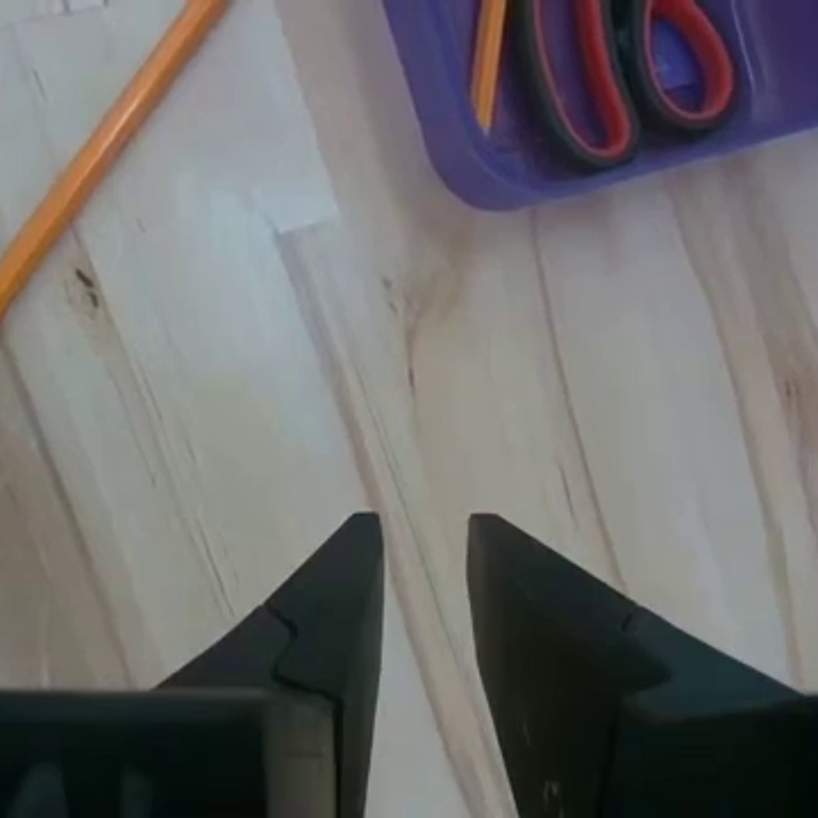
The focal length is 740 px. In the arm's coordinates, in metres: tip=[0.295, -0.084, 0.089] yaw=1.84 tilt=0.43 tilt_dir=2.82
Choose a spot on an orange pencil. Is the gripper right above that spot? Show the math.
Orange pencil: at (485, 44)
Going straight down, the gripper lands at: (303, 477)
Gap right in the image: about 0.052 m
Gap up in the image: about 0.126 m
Image right, in the arm's axes = (cos(yaw), sin(yaw)) = (cos(1.84), sin(1.84)) = (-0.266, 0.964)
Image up, in the arm's axes = (-sin(yaw), cos(yaw)) = (-0.964, -0.266)
Move = gap right * image right + gap up * image up = 0.052 * (-0.266, 0.964) + 0.126 * (-0.964, -0.266) = (-0.135, 0.017) m
Target = tip + move = (0.295, -0.084) + (-0.135, 0.017) = (0.160, -0.067) m
Distance to move = sqrt((-0.135)^2 + 0.017^2) = 0.136 m
Lined up (within 0.02 m)? 0.136 >= 0.02, so no
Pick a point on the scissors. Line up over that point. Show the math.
Scissors: at (632, 101)
Going straight down, the gripper lands at: (303, 477)
Gap right in the image: about 0.100 m
Gap up in the image: about 0.114 m
Image right, in the arm's axes = (cos(yaw), sin(yaw)) = (cos(1.84), sin(1.84)) = (-0.266, 0.964)
Image up, in the arm's axes = (-sin(yaw), cos(yaw)) = (-0.964, -0.266)
Move = gap right * image right + gap up * image up = 0.100 * (-0.266, 0.964) + 0.114 * (-0.964, -0.266) = (-0.136, 0.066) m
Target = tip + move = (0.295, -0.084) + (-0.136, 0.066) = (0.159, -0.018) m
Distance to move = sqrt((-0.136)^2 + 0.066^2) = 0.151 m
Lined up before moving (within 0.02 m)? 0.151 >= 0.02, so no
